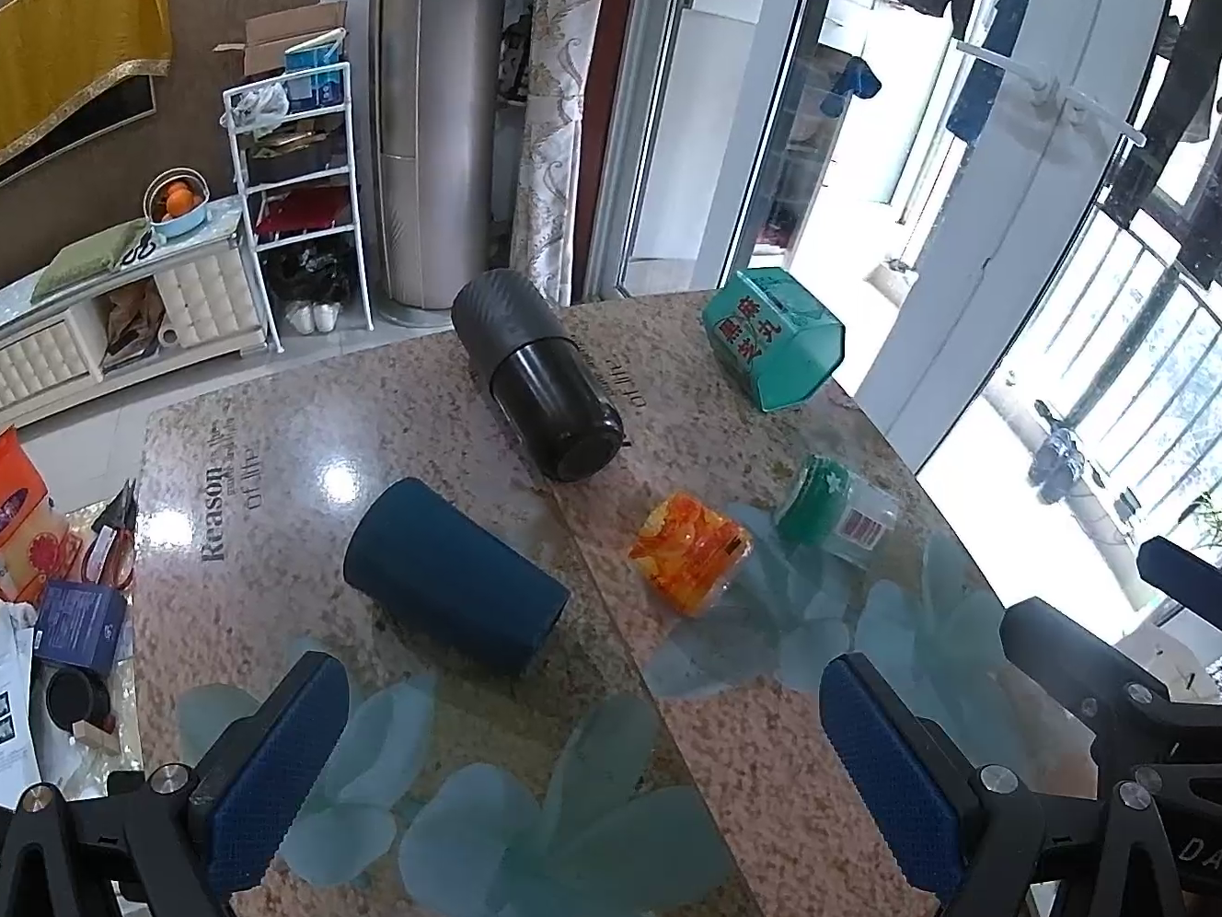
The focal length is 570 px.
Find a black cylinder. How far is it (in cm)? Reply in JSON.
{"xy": [535, 388], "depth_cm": 38.1}
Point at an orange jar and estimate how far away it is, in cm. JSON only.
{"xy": [686, 551], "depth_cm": 32.2}
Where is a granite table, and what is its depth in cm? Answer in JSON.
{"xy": [328, 435], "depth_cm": 41.4}
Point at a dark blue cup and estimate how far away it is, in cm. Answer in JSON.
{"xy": [452, 586], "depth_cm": 28.7}
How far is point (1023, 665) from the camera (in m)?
0.110
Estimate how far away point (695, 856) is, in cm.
27.0
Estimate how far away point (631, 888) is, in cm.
25.5
